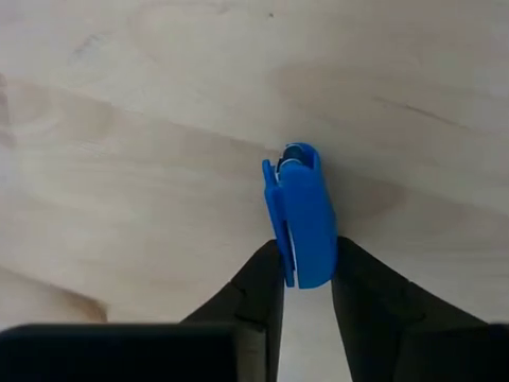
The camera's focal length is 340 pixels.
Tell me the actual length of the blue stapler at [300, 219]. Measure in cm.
about 3.9 cm
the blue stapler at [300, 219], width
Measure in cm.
about 1.6 cm
